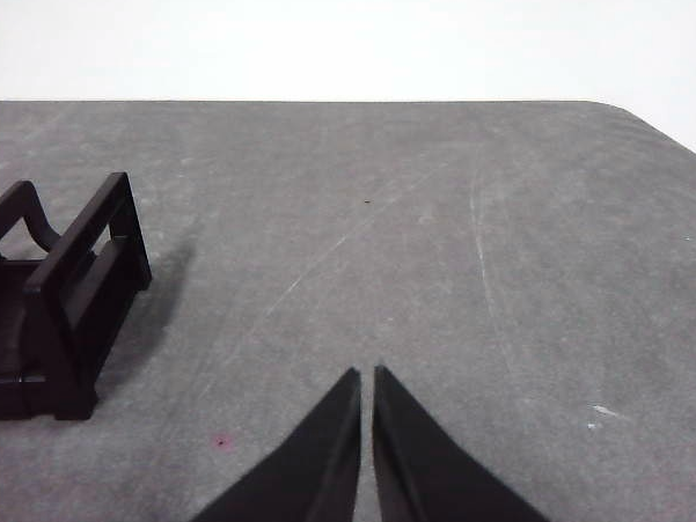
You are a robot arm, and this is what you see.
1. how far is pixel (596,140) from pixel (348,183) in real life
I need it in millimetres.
About 319 mm.
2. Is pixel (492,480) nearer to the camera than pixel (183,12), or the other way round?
Pixel (492,480).
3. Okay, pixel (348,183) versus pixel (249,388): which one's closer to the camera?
Pixel (249,388).
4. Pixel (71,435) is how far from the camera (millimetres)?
About 253 mm.
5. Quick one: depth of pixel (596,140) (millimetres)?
About 603 mm.
